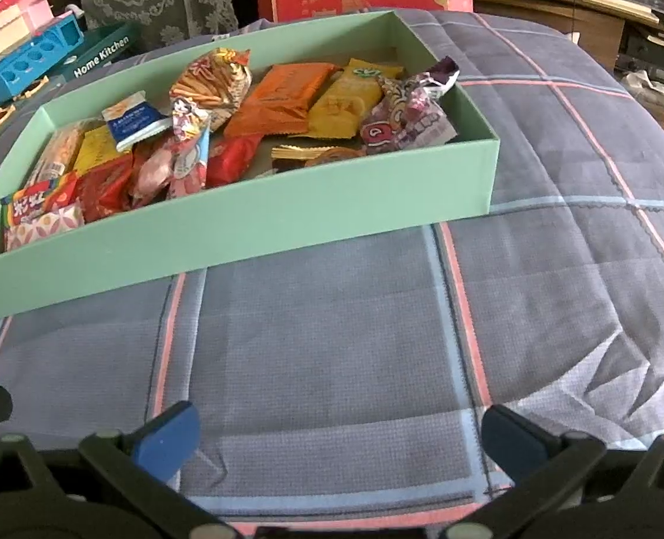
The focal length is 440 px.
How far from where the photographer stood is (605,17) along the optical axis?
0.56 metres

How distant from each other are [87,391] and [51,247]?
9.0 cm

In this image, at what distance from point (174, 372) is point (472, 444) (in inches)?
6.24

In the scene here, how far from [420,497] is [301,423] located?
0.07m

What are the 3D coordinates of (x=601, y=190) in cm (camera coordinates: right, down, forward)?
(19.3, -6.0, 26.8)

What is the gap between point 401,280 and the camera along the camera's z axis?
24.2cm

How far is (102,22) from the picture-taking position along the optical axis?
3.177ft

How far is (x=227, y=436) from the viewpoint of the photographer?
196 mm

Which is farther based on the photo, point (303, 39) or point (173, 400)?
point (303, 39)

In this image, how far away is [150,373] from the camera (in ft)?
0.74

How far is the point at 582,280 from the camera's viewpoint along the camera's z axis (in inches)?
8.81

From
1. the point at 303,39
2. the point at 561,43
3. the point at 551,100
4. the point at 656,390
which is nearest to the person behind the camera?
the point at 656,390

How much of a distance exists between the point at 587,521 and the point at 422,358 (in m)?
0.16

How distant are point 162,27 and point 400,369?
1121 millimetres

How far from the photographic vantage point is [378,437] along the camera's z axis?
188mm

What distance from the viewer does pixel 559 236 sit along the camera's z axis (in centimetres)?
24.5

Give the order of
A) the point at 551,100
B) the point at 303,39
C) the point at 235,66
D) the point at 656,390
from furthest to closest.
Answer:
the point at 303,39
the point at 551,100
the point at 235,66
the point at 656,390

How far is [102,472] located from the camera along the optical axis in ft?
0.22

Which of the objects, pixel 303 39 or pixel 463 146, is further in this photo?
pixel 303 39

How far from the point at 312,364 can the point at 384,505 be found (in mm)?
80

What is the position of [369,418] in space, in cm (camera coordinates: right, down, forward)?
(1.7, 6.9, 19.4)

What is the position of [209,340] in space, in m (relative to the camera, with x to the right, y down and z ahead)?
(-0.068, 0.039, 0.234)

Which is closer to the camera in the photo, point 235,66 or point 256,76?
point 235,66
